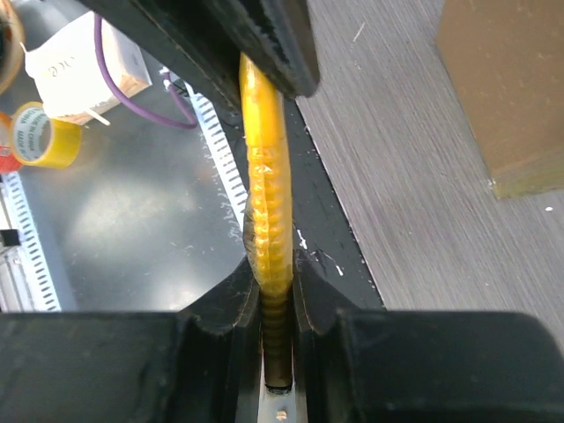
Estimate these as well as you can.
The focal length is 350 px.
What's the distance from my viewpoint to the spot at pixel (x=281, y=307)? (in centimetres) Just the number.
10.0
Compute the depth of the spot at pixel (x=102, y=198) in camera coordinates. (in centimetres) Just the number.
51.2
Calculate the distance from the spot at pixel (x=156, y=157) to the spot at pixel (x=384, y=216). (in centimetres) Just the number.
31.8
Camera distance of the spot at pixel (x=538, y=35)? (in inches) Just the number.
7.5
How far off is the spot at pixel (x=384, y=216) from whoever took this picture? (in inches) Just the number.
15.5
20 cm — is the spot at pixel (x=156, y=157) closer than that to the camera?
No.
